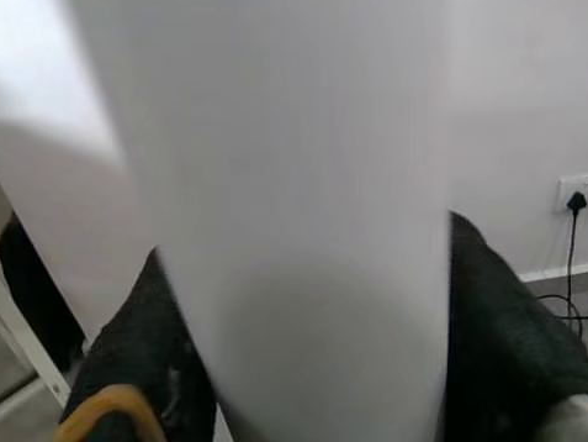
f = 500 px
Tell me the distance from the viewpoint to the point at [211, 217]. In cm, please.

6.7 centimetres or so.

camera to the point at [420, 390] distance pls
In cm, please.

About 6.2 centimetres from the camera.

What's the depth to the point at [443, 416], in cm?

Maybe 6.8 centimetres.

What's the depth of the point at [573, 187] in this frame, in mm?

Depth: 1036 millimetres.

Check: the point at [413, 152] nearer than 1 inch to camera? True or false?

False.

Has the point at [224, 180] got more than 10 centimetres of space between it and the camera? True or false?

False.

